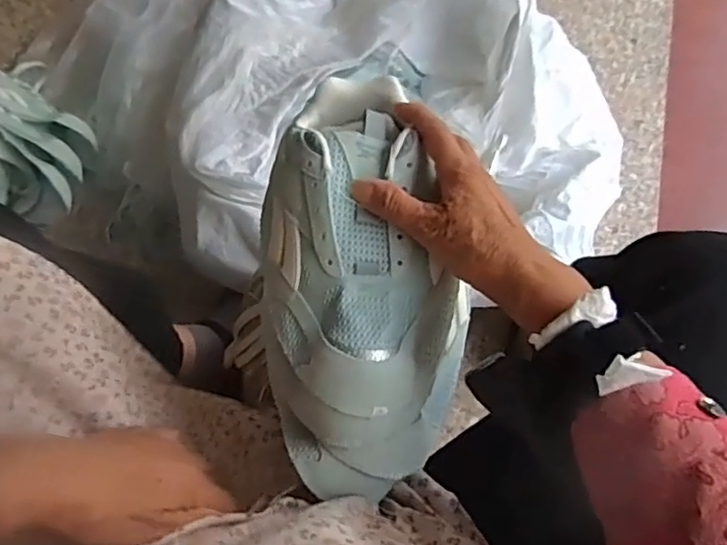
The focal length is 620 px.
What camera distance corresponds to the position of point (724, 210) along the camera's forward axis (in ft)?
3.098

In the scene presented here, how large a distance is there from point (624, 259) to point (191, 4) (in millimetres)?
794

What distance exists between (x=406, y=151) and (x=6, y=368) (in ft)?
0.981

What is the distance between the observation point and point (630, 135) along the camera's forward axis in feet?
3.289

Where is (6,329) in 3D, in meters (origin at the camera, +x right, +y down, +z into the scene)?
(-0.234, 0.037, 0.407)

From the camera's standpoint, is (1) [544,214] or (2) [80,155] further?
(2) [80,155]

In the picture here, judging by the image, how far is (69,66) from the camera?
3.208 ft

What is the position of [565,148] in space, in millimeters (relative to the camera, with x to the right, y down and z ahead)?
(282, -173, 866)

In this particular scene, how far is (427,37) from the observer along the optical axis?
880mm

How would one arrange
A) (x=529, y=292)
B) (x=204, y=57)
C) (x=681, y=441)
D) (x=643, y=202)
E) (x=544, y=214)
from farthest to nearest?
1. (x=643, y=202)
2. (x=204, y=57)
3. (x=544, y=214)
4. (x=529, y=292)
5. (x=681, y=441)

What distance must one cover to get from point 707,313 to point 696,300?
1.3 centimetres

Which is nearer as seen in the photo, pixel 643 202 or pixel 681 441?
pixel 681 441

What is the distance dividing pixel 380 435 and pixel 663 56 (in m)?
0.958

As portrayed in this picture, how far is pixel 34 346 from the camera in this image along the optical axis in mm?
408

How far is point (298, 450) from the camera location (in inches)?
15.90

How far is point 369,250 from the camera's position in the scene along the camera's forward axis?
405 millimetres

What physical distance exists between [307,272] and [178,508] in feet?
0.527

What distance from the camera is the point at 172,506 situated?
0.354 m

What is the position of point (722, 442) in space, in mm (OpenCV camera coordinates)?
(167, 79, 288)

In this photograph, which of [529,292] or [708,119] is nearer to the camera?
[529,292]

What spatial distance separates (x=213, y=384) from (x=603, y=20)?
0.905m

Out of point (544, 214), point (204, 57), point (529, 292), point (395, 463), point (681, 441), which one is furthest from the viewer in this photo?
point (204, 57)

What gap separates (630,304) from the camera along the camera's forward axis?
0.430 meters
